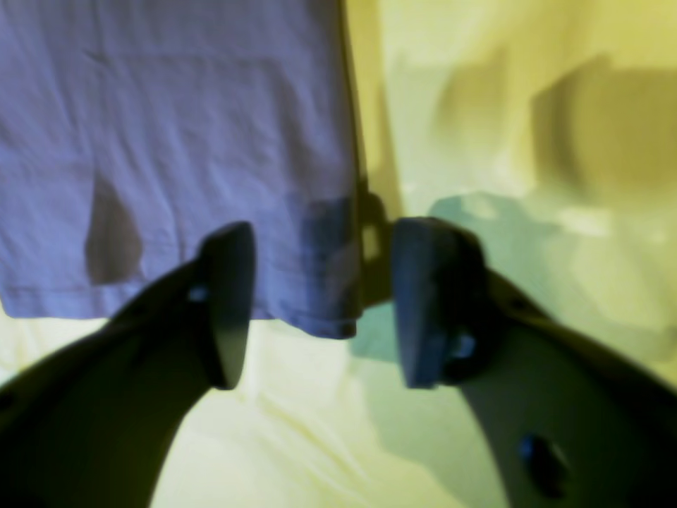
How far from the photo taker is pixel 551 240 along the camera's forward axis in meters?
0.14

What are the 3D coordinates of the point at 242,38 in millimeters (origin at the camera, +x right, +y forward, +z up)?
(-36, 144, 81)

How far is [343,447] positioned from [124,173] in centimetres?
18.1

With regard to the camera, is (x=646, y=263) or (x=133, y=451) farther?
(x=646, y=263)

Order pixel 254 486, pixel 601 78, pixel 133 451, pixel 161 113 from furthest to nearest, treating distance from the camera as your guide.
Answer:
pixel 254 486
pixel 161 113
pixel 601 78
pixel 133 451

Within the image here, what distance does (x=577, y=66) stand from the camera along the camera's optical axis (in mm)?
114

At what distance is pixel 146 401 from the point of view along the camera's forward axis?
0.236ft

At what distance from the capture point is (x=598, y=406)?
56 mm

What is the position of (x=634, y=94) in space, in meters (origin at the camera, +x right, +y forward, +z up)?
(0.087, 0.113, 0.047)

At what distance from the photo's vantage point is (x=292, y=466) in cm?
22.1

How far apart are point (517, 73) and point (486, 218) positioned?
1.87 inches

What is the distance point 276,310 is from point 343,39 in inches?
4.55

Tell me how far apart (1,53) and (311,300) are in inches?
7.96

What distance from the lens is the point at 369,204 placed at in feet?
0.50

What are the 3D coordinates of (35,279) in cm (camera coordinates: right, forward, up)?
(-19.9, 24.7, -1.6)

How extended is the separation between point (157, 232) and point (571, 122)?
18.4 centimetres

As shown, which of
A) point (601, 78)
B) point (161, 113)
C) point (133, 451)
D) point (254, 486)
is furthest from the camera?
point (254, 486)

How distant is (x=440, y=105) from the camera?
13.1cm

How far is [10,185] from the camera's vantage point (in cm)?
22.6

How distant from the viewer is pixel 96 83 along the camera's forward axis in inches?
6.87

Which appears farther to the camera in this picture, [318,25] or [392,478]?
[392,478]

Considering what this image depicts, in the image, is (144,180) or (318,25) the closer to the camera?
(318,25)
